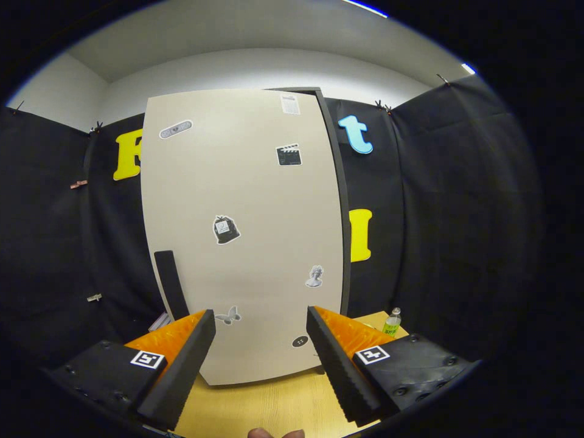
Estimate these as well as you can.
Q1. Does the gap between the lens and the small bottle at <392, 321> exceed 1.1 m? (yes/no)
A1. no

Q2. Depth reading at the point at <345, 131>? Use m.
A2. 0.989 m

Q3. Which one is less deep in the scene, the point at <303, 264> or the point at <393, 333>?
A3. the point at <303, 264>

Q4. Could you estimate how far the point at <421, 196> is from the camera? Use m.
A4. 0.951 m

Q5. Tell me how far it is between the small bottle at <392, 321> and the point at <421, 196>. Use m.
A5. 0.765 m

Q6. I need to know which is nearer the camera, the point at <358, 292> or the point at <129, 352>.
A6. the point at <129, 352>

